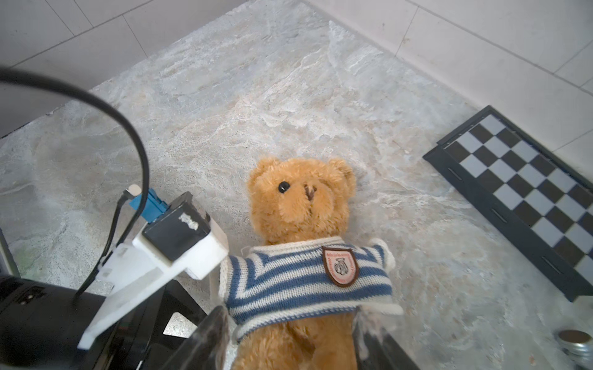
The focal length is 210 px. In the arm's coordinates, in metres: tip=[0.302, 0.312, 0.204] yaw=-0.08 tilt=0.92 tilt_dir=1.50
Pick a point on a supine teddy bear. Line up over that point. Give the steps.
Supine teddy bear: pixel (300, 198)
Where the gripper would land: (284, 313)
Gap right in the picture: about 0.017 m
Gap up in the picture: about 0.102 m
Picture right, in the arm's axes = (cos(yaw), sin(yaw)) = (cos(-0.08), sin(-0.08)) = (0.997, -0.080)
Picture up, in the arm's axes = (-sin(yaw), cos(yaw)) = (0.080, 0.997)
Move = gap right * picture right + gap up * picture up = 0.017 * (0.997, -0.080) + 0.102 * (0.080, 0.997) = (0.025, 0.100) m
Target = tip + move = (0.302, 0.312) + (0.025, 0.100) = (0.327, 0.412) m
Distance to move = sqrt(0.025^2 + 0.100^2) = 0.103 m
Lined up already (within 0.02 m)? 0.103 >= 0.02, so no
